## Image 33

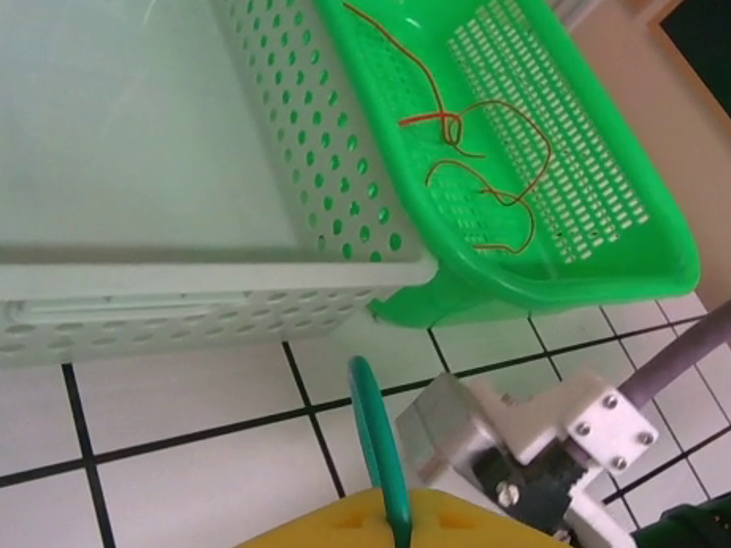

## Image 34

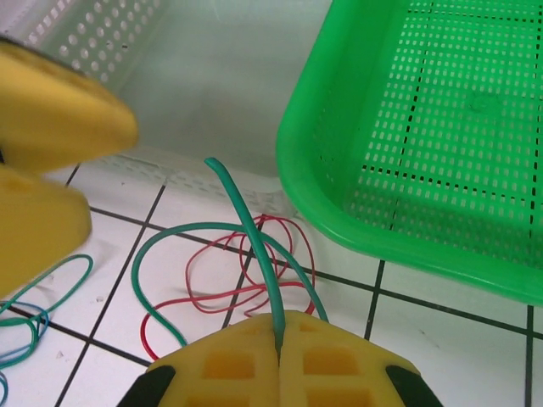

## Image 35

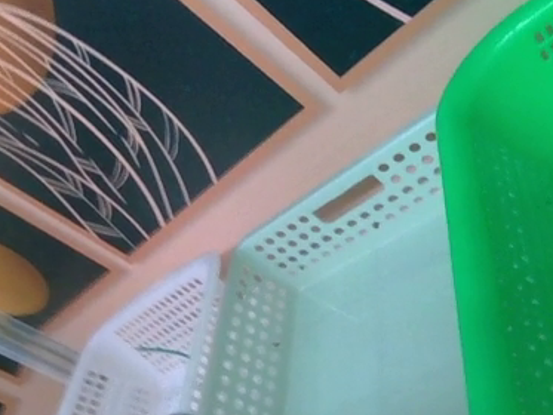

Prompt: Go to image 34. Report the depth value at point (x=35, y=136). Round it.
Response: 14 centimetres

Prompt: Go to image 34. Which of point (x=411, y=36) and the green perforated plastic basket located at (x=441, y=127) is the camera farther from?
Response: point (x=411, y=36)

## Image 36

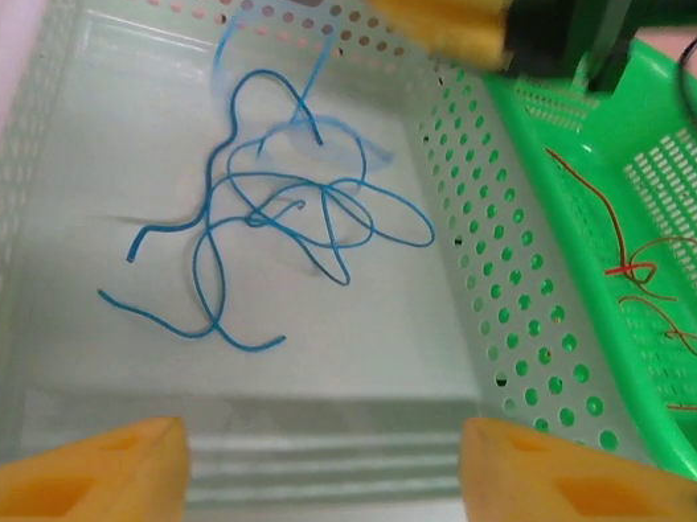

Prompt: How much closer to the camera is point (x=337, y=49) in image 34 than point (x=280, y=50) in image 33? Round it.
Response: 13 centimetres

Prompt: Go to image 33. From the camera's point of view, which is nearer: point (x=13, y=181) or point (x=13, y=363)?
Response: point (x=13, y=363)

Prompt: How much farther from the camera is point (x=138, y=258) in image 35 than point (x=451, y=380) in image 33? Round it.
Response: 53 centimetres

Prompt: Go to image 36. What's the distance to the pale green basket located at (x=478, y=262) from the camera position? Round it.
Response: 31 centimetres

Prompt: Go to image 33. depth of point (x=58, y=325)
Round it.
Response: 21 centimetres

